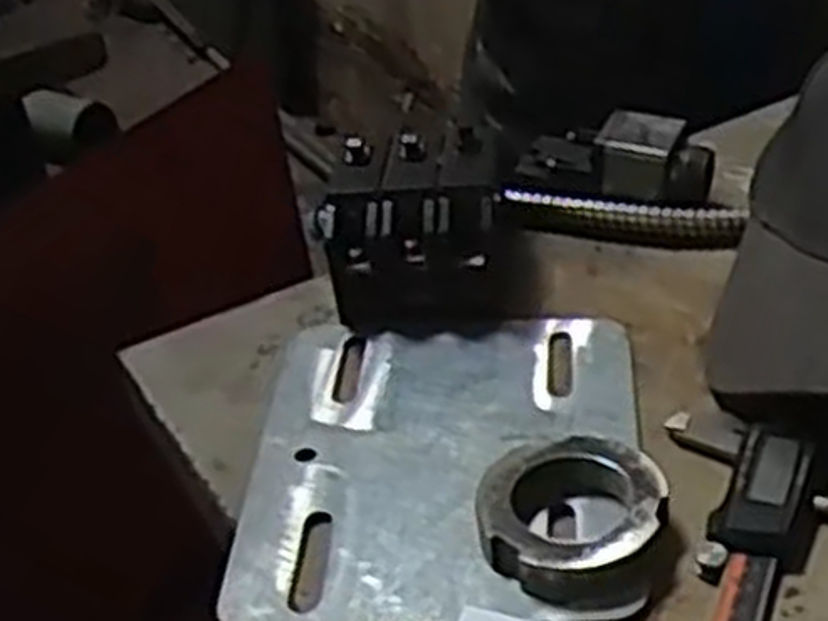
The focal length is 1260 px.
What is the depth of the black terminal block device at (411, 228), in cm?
57.5
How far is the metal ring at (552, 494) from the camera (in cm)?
44.9
